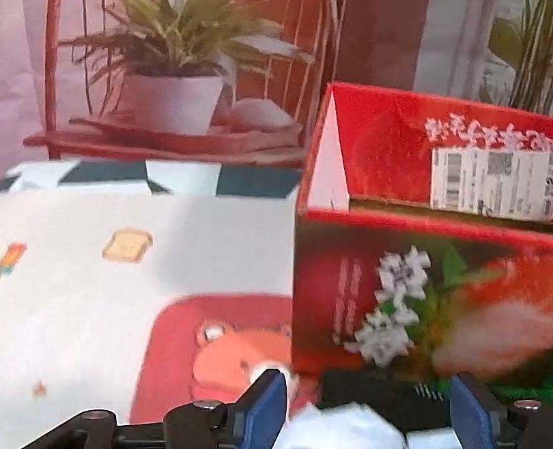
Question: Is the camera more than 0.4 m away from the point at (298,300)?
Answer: No

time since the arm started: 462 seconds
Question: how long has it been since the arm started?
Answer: 462 seconds

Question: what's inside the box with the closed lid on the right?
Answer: the box on the right isn't closed, its top is open.

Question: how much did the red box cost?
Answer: i can't tell the price of the box from the photo.

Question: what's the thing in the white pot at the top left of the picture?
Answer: it's a leafy green plant.

